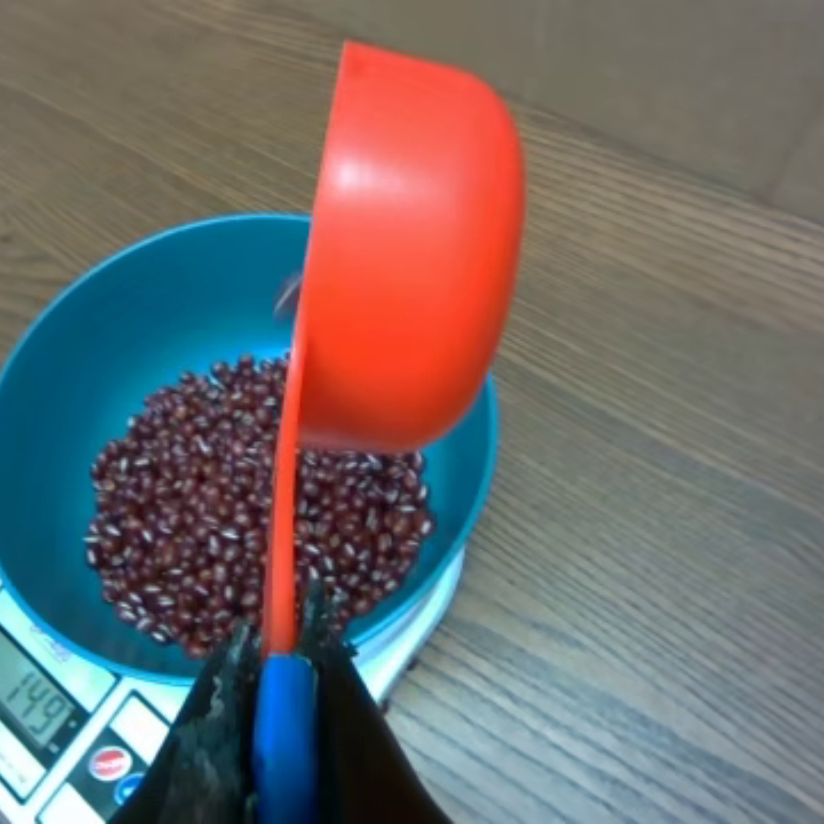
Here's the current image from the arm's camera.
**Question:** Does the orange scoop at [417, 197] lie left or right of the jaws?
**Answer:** Right

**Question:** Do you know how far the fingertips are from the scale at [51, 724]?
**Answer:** About 22.6 cm

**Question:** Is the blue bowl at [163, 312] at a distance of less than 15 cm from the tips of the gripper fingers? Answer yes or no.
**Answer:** No

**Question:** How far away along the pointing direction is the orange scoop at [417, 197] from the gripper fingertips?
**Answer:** About 3.5 cm

